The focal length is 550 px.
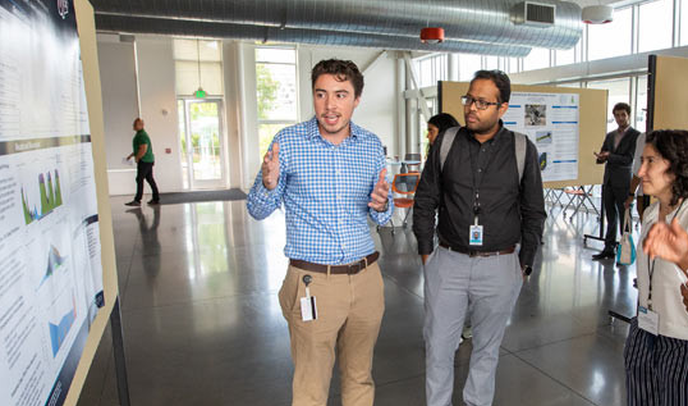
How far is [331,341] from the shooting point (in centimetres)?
216

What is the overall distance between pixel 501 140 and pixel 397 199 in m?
5.73

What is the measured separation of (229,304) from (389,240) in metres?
3.30

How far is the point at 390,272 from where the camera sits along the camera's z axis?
603 cm

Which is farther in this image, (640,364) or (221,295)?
(221,295)

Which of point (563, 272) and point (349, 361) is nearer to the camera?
point (349, 361)

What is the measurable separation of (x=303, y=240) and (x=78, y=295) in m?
0.78

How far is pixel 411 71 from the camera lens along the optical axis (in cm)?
1604

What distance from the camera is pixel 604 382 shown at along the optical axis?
317 cm

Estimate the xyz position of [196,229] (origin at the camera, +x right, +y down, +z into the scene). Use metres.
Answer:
(-2.40, 0.45, 9.31)

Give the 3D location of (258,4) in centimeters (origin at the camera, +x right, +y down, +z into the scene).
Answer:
(-115, -274, 790)

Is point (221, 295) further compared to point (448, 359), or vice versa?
point (221, 295)

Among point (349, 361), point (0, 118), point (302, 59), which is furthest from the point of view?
point (302, 59)

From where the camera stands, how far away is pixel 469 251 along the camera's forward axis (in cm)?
245

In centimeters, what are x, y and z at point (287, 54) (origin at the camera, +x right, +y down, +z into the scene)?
(-161, -434, 1660)

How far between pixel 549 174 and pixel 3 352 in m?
6.22

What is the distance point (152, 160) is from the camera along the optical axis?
12.3 m

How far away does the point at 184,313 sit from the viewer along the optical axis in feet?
16.0

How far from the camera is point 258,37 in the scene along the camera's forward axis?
9.84m

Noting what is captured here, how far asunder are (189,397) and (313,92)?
6.72ft

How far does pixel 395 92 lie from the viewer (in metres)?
17.8

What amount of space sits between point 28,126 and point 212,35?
9454 mm

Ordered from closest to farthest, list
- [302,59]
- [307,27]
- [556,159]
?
1. [556,159]
2. [307,27]
3. [302,59]
